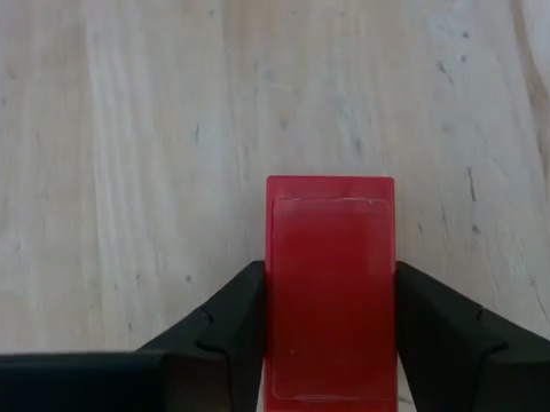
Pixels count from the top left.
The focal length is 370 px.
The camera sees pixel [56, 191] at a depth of 120 mm.
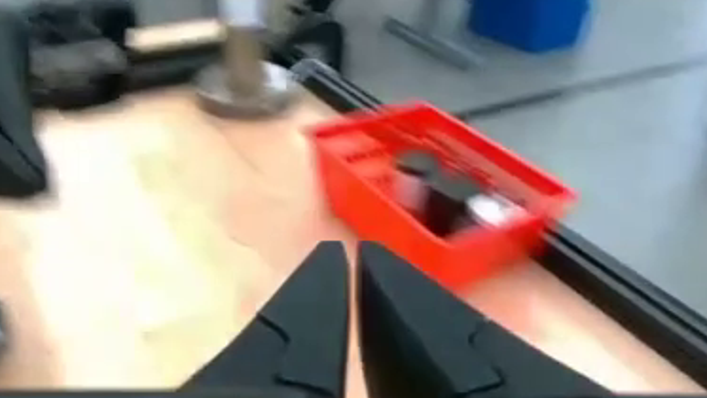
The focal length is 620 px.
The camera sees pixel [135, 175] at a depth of 468 mm.
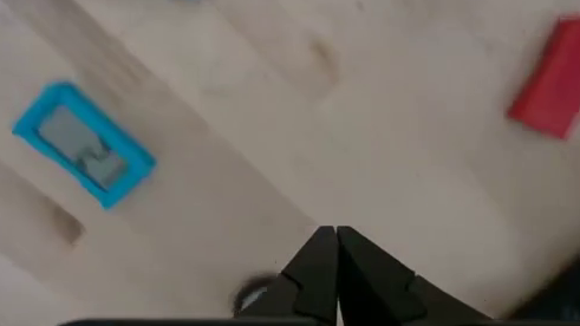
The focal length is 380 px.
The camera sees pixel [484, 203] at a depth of 250 mm.
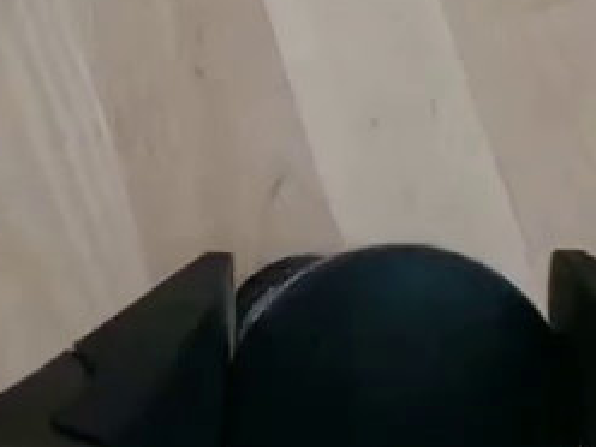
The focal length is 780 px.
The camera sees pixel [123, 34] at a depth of 197 mm.
